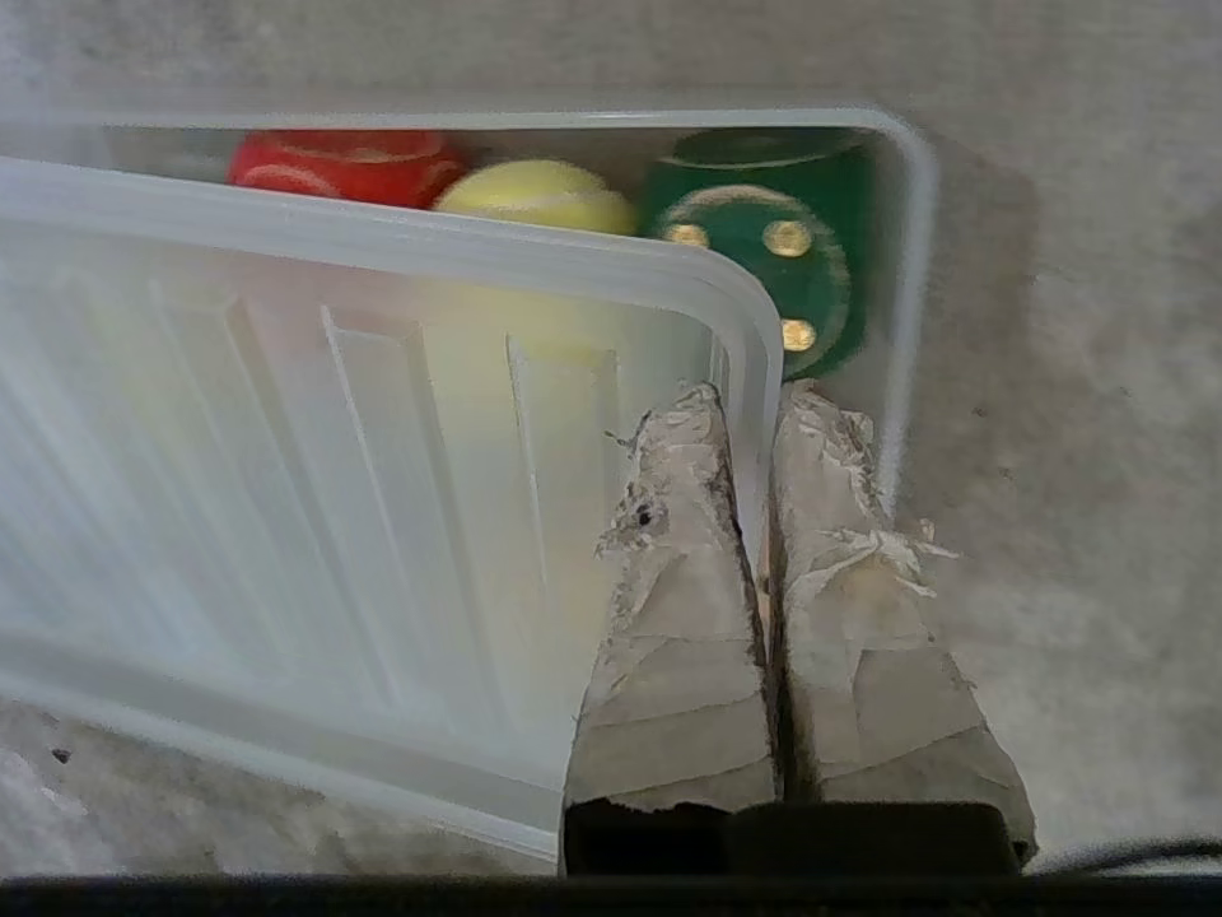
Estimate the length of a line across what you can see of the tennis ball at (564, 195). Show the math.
Real size ≈ 4.0 cm
Edge pixels: (460, 180), (627, 204)
Size in pixels = √((627 - 460)² + (204 - 180)²) = 169 px
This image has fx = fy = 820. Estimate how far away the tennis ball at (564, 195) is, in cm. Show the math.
Distance from the camera = focal length · real size / size in pixels = 820 · 4.0 / 169 = 19.4 cm
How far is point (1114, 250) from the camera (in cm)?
19.7
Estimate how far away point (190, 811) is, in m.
0.476
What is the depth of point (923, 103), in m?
0.192
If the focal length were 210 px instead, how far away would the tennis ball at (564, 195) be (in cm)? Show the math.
Distance from the camera = focal length · real size / size in pixels = 210 · 4.0 / 169 = 5.0 cm
